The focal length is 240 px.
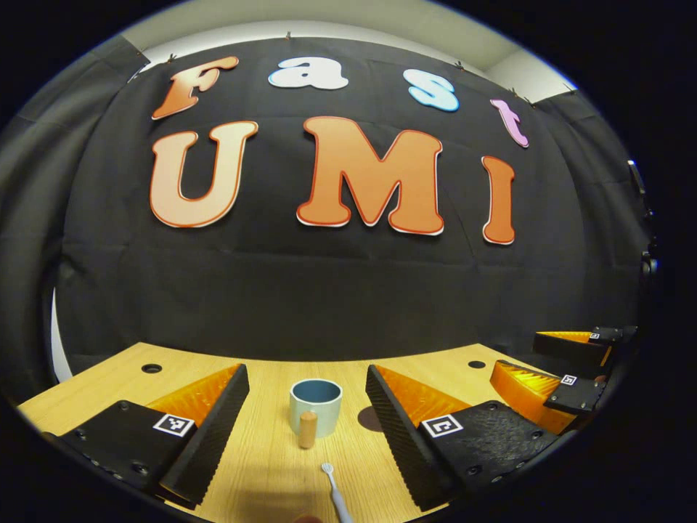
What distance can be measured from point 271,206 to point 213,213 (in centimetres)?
14.9

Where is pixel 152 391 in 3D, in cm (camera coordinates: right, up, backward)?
(-40.5, -32.7, -28.7)

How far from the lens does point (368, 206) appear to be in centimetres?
55.1

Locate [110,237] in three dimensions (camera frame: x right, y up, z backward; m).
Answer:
(-0.681, 0.088, -0.404)

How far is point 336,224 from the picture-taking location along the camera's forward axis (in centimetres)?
54.5

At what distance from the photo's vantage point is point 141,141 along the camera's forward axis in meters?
0.39

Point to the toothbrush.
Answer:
(336,494)

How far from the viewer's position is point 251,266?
20.59 inches

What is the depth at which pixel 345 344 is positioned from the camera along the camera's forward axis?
0.60 meters

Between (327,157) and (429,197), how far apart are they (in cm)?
29.1

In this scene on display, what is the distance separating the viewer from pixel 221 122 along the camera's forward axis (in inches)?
17.91

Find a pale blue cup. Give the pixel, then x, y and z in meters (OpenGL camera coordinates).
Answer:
(315, 407), at (-0.037, -0.246, -0.279)

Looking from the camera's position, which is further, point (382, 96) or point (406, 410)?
point (382, 96)

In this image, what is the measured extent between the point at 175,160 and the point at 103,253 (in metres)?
0.39

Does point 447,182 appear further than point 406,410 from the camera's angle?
Yes

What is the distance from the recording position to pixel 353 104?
53.5 cm

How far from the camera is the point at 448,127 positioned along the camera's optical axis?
1.845 feet

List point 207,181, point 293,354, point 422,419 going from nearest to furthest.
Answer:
point 422,419, point 207,181, point 293,354

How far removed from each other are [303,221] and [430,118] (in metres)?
0.56
